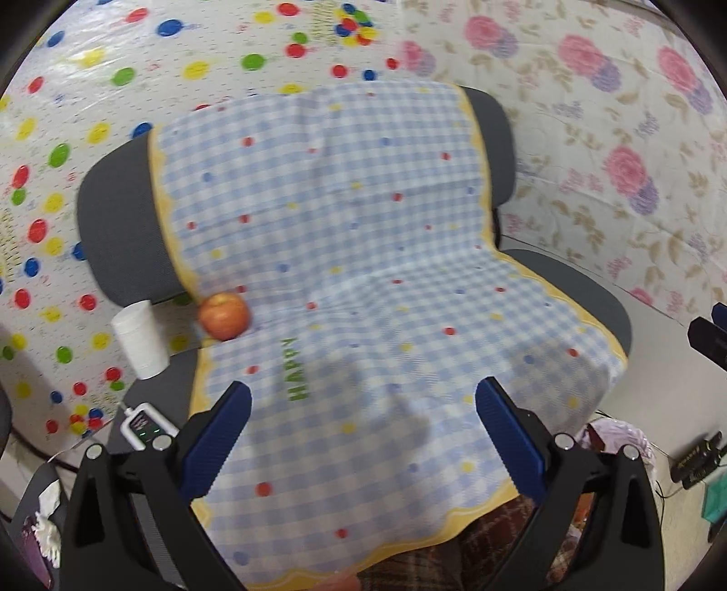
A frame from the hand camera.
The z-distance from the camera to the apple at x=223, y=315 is 15.0 inches.
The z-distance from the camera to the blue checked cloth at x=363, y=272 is 19.5 inches.
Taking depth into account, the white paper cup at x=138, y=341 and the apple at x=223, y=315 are 5.7 inches apart.
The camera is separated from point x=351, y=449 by 9.3 inches.
